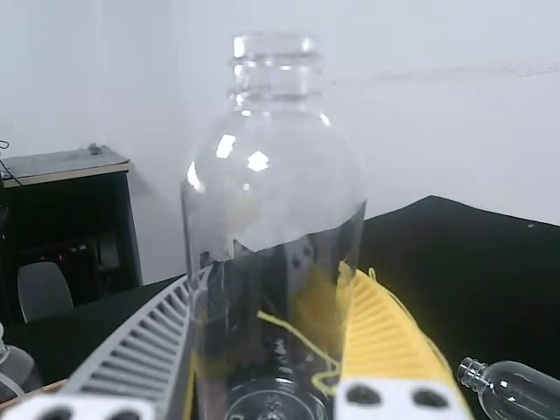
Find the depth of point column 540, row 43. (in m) 0.35 metres
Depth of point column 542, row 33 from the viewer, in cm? 34 centimetres
